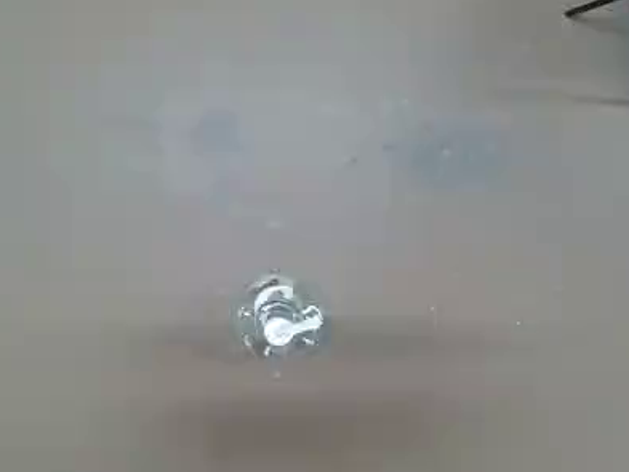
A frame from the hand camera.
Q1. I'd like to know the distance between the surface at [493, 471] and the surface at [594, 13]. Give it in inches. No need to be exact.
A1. 17 inches.

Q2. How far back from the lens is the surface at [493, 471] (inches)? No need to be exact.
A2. 24 inches.

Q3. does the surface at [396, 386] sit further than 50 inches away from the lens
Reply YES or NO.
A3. NO.

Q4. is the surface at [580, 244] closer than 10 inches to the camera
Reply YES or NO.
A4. NO.

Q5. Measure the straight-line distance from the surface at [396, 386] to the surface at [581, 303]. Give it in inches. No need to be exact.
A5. 8 inches.

